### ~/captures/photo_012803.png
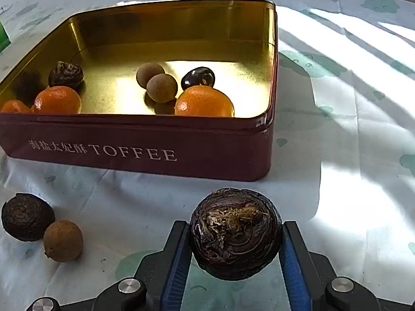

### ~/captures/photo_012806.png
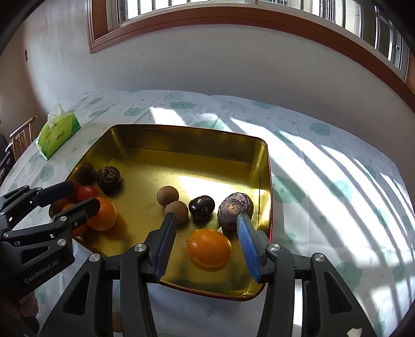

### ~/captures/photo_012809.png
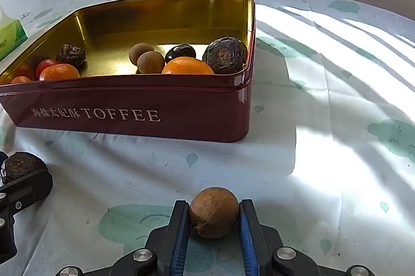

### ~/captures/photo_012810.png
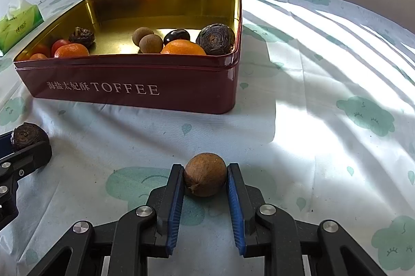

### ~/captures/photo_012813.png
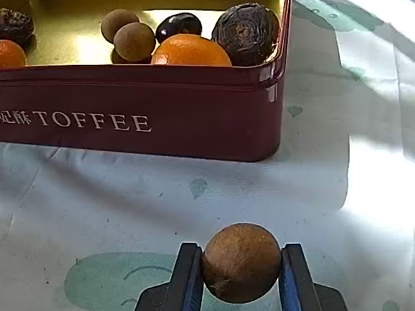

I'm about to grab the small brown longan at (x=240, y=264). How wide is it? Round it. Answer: 0.02 m
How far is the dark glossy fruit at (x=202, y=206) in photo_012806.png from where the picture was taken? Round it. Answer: 0.16 m
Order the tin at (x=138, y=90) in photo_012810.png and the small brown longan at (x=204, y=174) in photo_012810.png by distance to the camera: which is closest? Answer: The small brown longan
